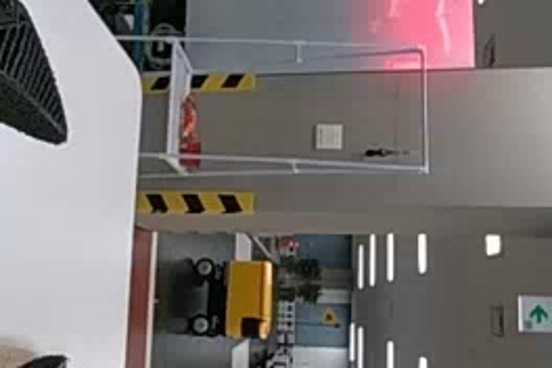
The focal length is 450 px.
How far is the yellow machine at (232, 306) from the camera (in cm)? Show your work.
True span ≈ 68.2 cm
Opposite edges: (231, 335), (234, 262)
Span in pixels = √((234 - 231)² + (335 - 262)²) = 73 px
Distance from the camera = focal length × true span / span in pixels = 450 × 68.2 / 73 = 420.4 cm
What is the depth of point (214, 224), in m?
2.63
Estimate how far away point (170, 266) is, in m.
3.63
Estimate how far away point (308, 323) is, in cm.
1073.8
